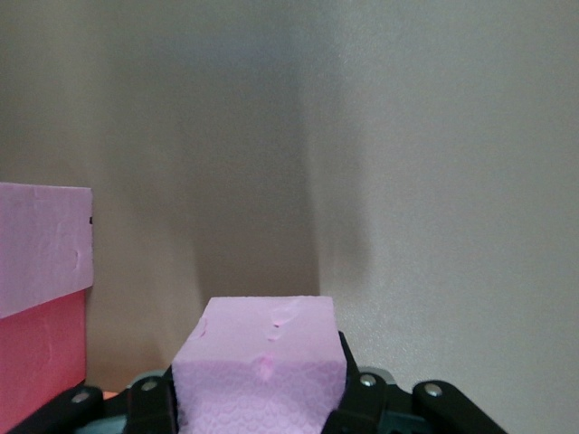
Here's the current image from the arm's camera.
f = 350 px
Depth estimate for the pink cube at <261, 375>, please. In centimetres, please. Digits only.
11.0
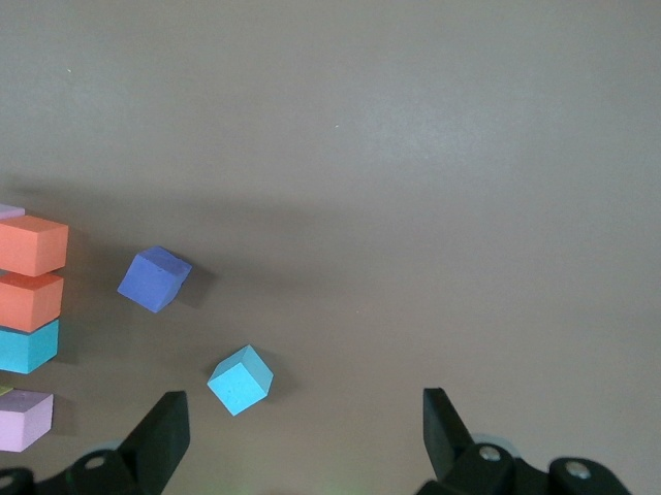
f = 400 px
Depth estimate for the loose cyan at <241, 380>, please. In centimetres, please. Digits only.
54.0
